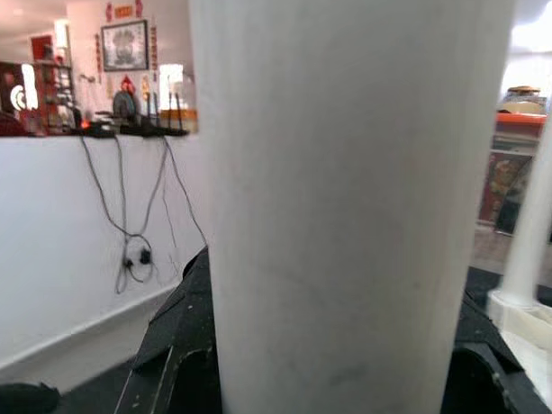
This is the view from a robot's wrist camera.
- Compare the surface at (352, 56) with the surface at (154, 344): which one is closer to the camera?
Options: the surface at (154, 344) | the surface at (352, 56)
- the surface at (352, 56)
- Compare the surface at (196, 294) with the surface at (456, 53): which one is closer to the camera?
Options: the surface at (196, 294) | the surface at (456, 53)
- the surface at (456, 53)
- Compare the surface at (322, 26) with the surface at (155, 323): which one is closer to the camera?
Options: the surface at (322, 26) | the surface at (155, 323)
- the surface at (322, 26)
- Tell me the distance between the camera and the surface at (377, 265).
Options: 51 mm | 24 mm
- 51 mm
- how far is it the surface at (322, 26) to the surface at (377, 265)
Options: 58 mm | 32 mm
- 32 mm
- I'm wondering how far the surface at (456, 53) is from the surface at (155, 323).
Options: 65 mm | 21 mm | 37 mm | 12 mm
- 65 mm
